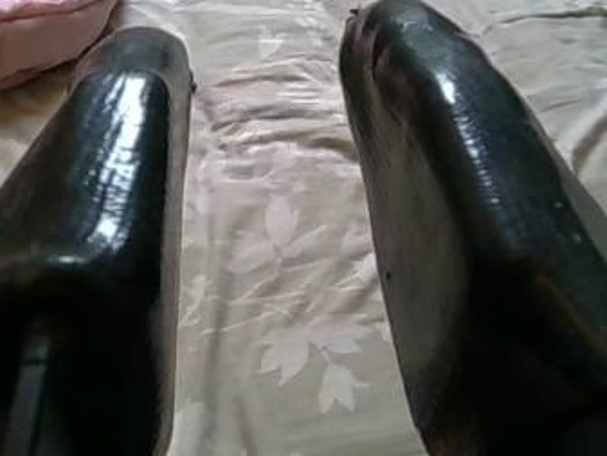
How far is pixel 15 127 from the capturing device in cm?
58.5

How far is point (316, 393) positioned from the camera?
45.8 cm

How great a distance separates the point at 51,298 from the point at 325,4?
70.7 cm

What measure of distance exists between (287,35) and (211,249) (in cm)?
27.1

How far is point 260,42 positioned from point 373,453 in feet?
1.32

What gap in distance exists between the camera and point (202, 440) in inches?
17.04

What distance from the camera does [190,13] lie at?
27.88 inches

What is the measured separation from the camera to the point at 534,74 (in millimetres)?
678

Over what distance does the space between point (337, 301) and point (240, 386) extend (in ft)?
0.30

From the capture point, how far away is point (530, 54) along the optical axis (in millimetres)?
698

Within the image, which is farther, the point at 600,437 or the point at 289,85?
the point at 289,85

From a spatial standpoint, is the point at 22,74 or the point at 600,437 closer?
the point at 600,437

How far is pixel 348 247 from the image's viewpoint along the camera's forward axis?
0.53 meters

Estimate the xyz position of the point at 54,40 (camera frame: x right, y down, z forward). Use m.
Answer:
(-0.216, -0.162, 0.603)

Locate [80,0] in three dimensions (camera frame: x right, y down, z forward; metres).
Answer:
(-0.198, -0.199, 0.612)

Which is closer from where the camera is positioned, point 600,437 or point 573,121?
point 600,437

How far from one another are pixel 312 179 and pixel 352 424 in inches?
7.87

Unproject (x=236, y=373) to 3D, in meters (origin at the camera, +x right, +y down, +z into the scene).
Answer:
(-0.043, 0.091, 0.462)

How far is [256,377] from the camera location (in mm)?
461

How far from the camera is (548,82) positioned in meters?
0.67

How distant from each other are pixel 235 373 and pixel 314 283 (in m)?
0.09
